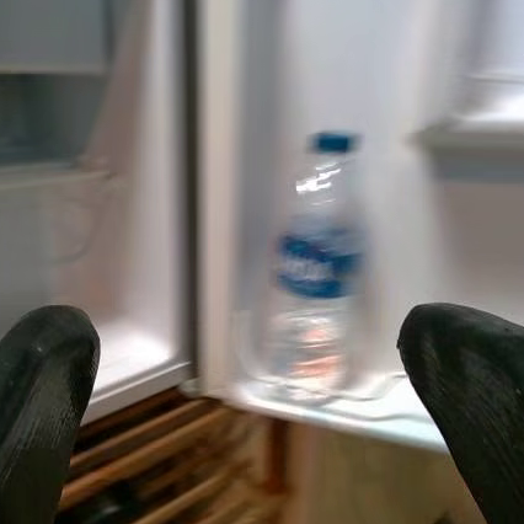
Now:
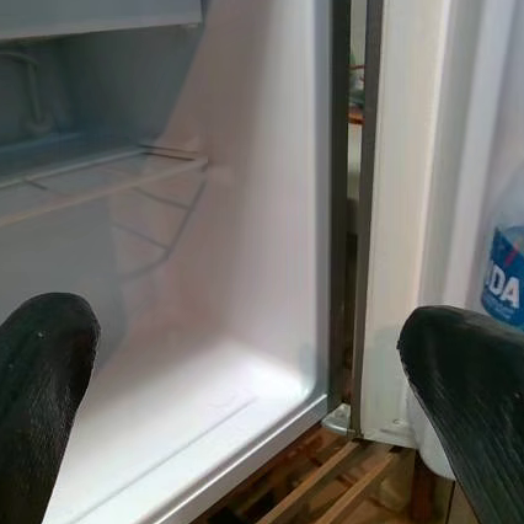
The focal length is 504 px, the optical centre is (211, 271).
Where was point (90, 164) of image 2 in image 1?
[27, 169]
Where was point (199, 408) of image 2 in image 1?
hidden
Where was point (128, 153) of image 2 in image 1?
[59, 164]
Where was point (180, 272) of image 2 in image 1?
[95, 263]
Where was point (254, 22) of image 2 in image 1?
[135, 75]
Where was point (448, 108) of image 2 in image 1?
[226, 140]
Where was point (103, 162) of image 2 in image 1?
[37, 169]
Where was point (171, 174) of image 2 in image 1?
[87, 182]
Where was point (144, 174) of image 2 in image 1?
[64, 179]
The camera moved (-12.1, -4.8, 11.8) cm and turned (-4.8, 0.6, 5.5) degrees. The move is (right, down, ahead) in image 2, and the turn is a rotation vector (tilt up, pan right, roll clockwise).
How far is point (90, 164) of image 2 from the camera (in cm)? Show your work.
Same point in image 1: (27, 169)
Lens distortion: small
Without the rotation = (27, 169) rotated by (4.8, -0.6, -5.5) degrees = (6, 143)
Shift in x = 6 − 90 = -84 px
Pixels from centre = 6 − 211 = -205 px
Depth = (focal length × move right − pixels from centre × move ahead) / shift = (504 × (-12.1) − (-205) × 11.8) / (-84) = (-6098.4 − (-2419)) / (-84) = -3679.4 / (-84) = 43.8 cm
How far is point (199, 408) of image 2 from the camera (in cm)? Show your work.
Same point in image 1: hidden, so can't triangulate
Depth ≈ 40.6 cm
